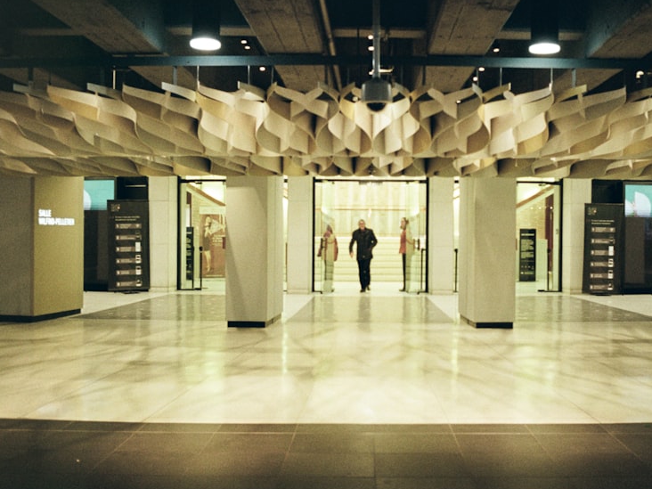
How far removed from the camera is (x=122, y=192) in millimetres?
15073

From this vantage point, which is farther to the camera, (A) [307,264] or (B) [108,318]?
(A) [307,264]

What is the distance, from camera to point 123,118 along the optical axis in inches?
210

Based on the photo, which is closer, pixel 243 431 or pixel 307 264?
pixel 243 431

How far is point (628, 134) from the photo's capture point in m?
5.40

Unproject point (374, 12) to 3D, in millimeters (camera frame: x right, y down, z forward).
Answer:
(358, -1698, 3924)

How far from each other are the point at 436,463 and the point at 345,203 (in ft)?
72.7

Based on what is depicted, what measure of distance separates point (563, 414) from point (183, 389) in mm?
3205

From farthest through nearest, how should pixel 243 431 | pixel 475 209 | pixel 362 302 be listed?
pixel 362 302
pixel 475 209
pixel 243 431

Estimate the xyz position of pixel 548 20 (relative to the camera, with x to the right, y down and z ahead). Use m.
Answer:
(2.06, -2.08, 4.87)

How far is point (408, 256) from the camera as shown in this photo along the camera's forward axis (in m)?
14.6

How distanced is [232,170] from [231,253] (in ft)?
5.80

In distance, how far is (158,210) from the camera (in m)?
14.6

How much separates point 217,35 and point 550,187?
12.0 metres

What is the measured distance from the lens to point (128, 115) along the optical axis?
5.15 metres

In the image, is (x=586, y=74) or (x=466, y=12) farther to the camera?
(x=586, y=74)

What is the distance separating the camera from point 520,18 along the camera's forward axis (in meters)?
5.17

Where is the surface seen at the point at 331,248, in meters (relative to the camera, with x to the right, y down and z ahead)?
(0.17, 0.12, 14.48)

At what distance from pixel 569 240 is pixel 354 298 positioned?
605 cm

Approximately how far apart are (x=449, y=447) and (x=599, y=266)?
11.9 meters

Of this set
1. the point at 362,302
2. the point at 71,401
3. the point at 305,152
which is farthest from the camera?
the point at 362,302

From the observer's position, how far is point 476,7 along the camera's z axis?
417cm

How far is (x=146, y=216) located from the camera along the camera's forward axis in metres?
14.4
